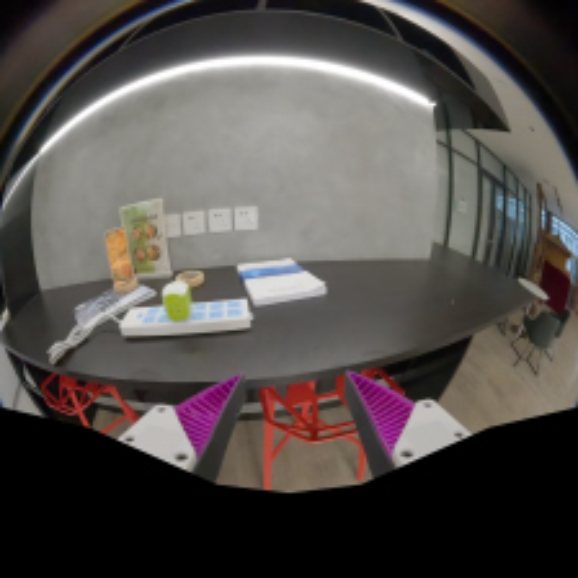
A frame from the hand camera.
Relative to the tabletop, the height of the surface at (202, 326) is 2cm.
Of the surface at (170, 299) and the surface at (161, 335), the surface at (161, 335) is lower.
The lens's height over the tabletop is 29cm.
